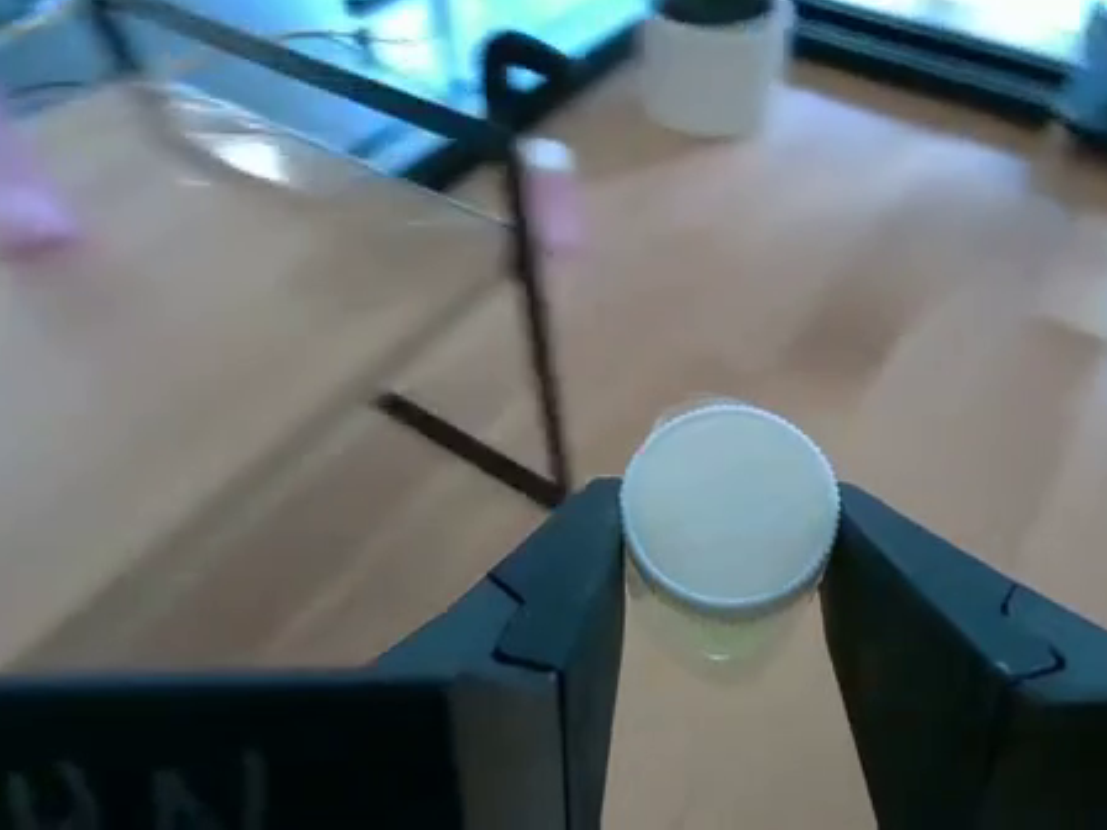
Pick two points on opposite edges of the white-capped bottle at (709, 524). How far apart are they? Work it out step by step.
Real size ≈ 2.7 cm
Endpoints: (625, 471), (815, 592)
Size in pixels = √((815 − 625)² + (592 − 471)²) = 225 px
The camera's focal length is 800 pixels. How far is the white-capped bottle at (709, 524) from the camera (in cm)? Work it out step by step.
Distance from the camera = focal length × real size ÷ size in pixels = 800 × 2.7 ÷ 225 = 9.6 cm
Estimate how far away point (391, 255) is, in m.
0.24
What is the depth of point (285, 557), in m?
0.34
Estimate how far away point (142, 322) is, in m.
0.22
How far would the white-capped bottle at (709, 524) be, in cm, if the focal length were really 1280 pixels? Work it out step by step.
Distance from the camera = focal length × real size ÷ size in pixels = 1280 × 2.7 ÷ 225 = 15.4 cm
